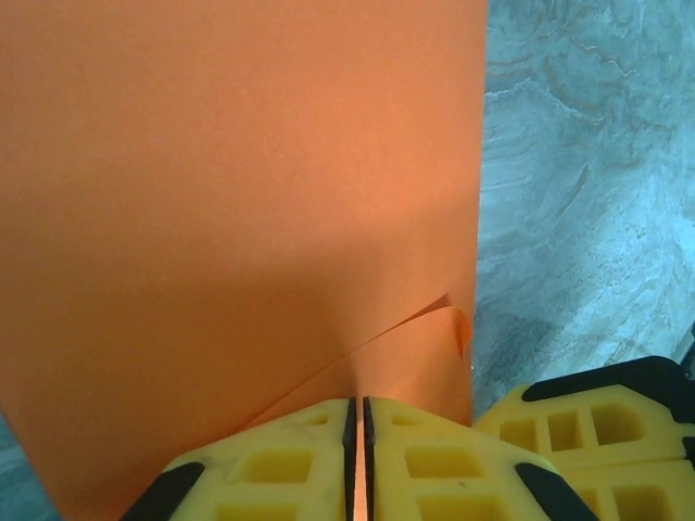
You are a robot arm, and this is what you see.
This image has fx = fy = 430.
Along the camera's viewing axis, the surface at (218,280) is 2.6 in out.
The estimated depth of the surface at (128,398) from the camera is 2.4 in.
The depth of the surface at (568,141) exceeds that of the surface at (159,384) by 2.9 in.
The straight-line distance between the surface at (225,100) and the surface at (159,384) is 1.7 in.
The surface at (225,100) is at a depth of 2.4 in.
